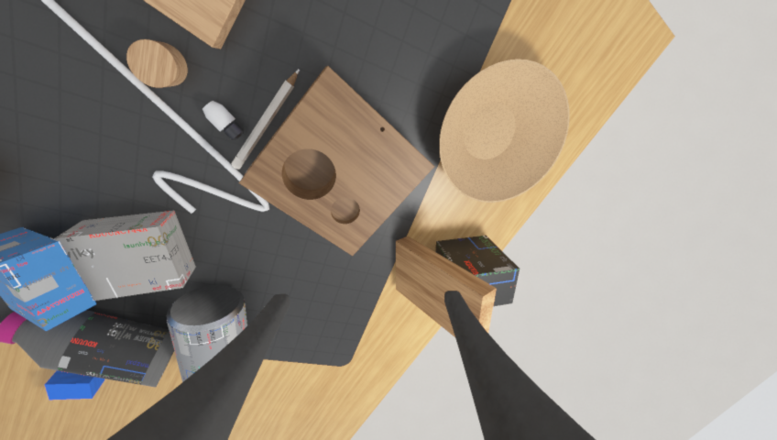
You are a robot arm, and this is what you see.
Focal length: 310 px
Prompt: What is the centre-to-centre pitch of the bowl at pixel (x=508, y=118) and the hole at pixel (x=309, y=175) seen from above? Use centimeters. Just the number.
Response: 20.2

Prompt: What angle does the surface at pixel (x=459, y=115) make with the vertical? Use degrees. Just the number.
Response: 51

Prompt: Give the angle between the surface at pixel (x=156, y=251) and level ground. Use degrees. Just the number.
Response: 0

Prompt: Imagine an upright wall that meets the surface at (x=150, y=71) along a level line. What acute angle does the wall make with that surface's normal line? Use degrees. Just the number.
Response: 0

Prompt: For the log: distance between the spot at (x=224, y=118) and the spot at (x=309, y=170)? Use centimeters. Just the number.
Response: 8.7

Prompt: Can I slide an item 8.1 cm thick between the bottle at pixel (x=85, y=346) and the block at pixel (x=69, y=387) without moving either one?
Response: No.

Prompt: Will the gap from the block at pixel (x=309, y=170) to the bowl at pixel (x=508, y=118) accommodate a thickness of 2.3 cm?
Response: No.

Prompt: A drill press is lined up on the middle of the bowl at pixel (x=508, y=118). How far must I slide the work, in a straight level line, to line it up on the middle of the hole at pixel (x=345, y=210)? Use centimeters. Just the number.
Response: 18.1

